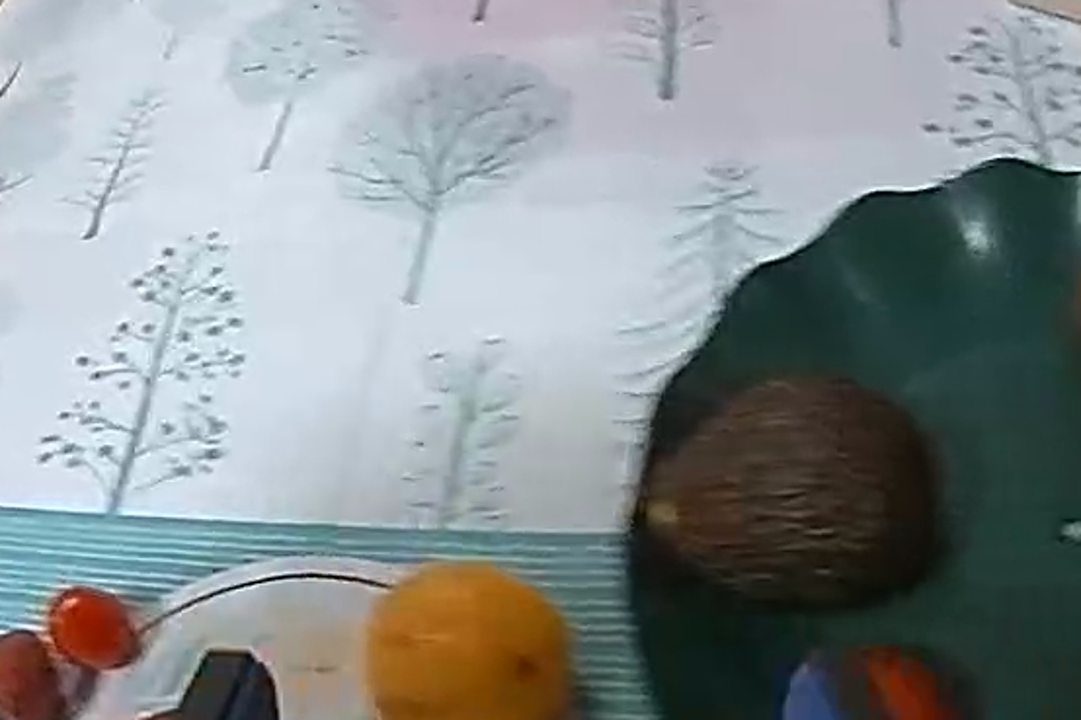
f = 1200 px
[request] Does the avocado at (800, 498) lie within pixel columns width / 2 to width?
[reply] yes
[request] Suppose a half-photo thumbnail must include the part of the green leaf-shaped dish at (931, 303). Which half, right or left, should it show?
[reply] right
